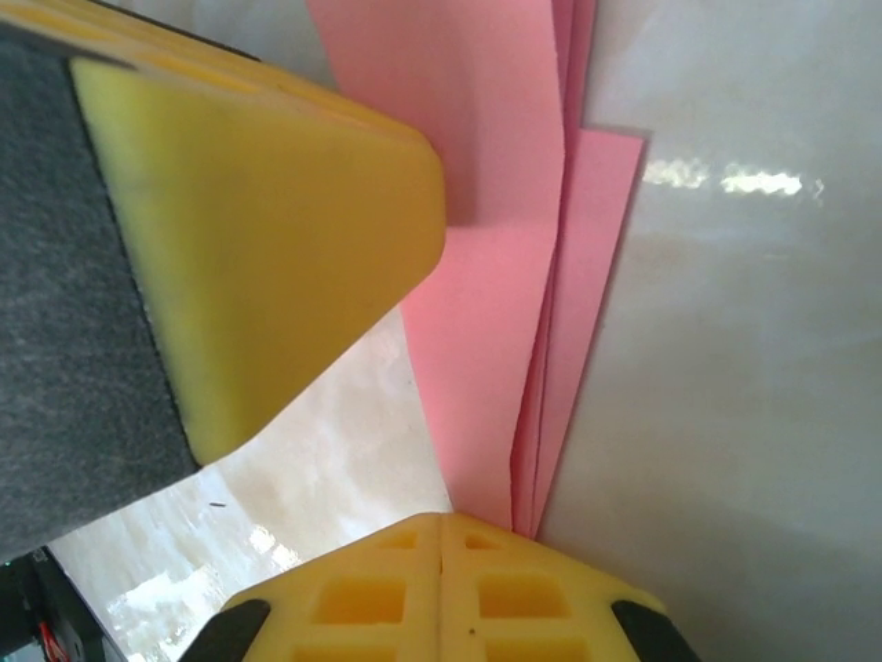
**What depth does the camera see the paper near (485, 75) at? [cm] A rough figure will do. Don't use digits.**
seven centimetres

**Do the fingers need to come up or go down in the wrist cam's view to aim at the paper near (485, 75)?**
up

